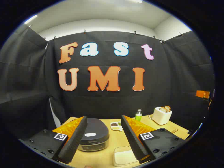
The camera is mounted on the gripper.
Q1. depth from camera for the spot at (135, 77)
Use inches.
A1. About 32 inches.

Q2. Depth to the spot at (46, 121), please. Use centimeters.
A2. It's about 60 centimeters away.

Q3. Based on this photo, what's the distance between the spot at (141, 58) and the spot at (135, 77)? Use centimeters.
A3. I get 30 centimeters.

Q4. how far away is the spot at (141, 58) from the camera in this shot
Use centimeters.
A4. I'd estimate 84 centimeters.

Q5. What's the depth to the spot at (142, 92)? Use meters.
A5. Close to 0.83 meters.

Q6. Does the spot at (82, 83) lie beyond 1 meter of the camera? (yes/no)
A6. No.

